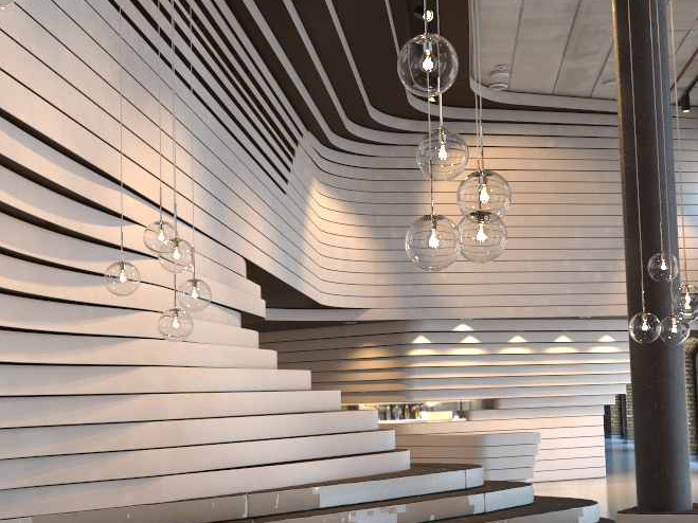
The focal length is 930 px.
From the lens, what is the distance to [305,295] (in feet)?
40.2

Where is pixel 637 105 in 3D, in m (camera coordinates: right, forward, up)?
(2.03, 6.56, 1.10)

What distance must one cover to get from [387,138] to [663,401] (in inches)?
347

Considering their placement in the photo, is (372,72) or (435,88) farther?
(372,72)

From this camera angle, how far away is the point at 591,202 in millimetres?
14784

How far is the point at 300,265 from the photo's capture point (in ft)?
38.7

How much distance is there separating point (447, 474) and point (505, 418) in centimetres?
801

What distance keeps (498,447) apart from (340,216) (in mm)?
4273

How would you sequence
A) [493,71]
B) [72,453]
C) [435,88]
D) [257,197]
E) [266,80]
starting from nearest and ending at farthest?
[435,88] → [72,453] → [257,197] → [266,80] → [493,71]

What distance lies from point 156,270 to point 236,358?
1.28m

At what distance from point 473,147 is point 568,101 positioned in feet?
5.38

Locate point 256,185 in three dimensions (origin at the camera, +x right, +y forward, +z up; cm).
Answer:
(-91, 949, 75)

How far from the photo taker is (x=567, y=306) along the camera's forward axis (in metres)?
14.5

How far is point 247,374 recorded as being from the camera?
7.16m

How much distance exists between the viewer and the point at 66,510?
5758mm

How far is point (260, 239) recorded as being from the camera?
31.2 feet

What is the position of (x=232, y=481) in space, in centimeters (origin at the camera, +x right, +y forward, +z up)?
(-81, 649, -153)

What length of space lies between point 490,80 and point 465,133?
1.05 metres

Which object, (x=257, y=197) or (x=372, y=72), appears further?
(x=372, y=72)

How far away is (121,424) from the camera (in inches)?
236

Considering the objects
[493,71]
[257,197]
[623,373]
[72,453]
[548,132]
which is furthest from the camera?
[623,373]

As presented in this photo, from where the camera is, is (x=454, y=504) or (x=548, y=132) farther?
(x=548, y=132)

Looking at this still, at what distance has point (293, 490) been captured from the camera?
6.67 meters
